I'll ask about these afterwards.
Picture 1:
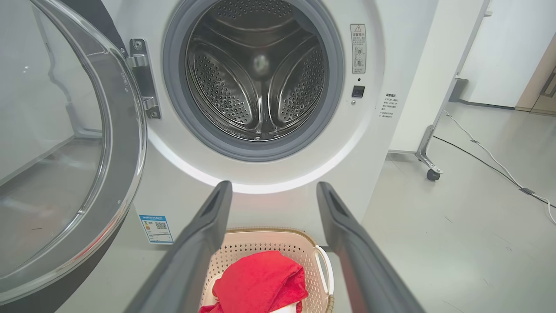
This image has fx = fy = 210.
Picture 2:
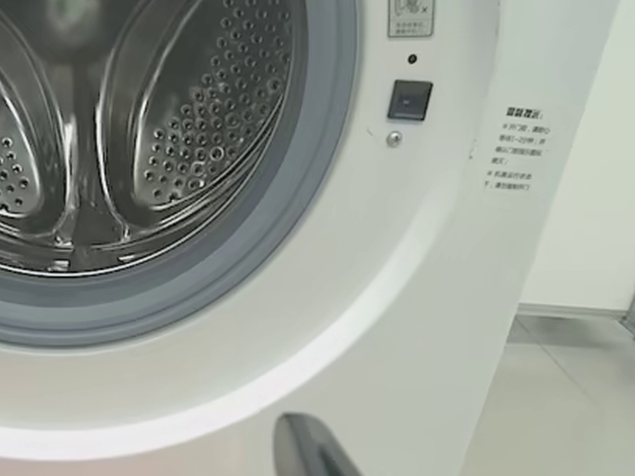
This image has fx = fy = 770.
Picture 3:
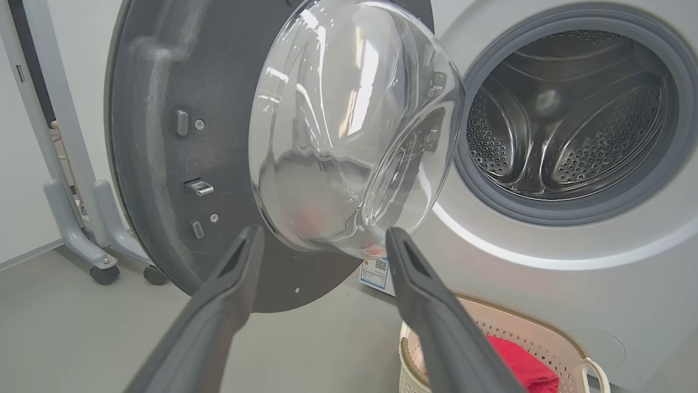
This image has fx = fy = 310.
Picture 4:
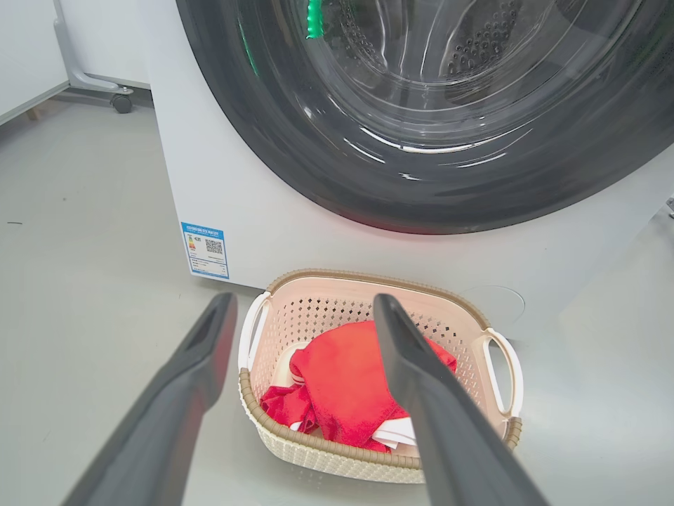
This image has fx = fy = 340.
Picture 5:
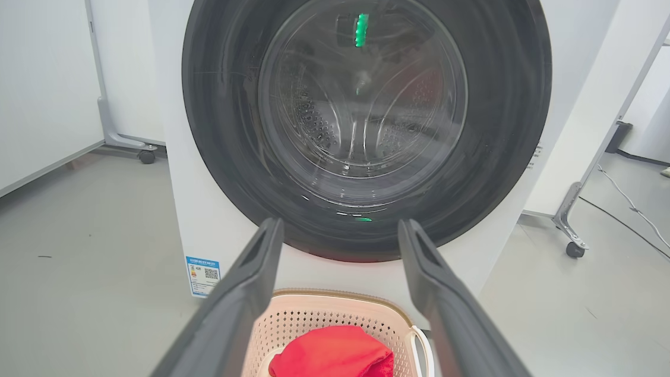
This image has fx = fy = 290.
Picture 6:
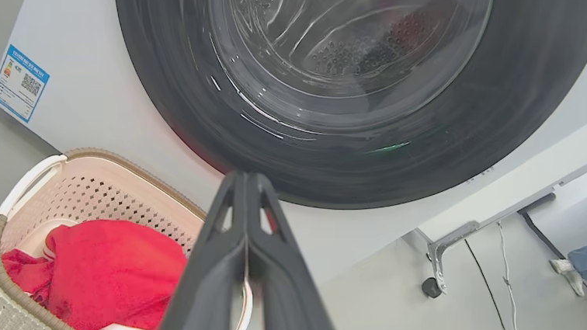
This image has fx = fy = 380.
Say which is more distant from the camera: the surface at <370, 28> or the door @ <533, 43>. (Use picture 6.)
surface at <370, 28>
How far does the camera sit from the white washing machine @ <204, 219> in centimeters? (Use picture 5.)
49.7
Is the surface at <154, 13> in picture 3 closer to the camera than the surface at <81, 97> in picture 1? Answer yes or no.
yes
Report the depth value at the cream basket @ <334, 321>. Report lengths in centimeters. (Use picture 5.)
51.3
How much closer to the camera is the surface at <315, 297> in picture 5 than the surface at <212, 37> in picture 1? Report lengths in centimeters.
12.9
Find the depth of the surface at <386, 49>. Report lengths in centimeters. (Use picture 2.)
42.7
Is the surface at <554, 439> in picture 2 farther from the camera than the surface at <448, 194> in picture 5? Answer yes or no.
yes
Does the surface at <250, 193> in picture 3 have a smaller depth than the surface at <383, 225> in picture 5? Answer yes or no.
yes
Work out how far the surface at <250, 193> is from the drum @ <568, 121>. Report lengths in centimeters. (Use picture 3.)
79.6
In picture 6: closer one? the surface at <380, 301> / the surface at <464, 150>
surface at <464, 150>
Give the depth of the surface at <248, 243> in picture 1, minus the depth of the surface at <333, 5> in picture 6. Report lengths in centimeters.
7.4
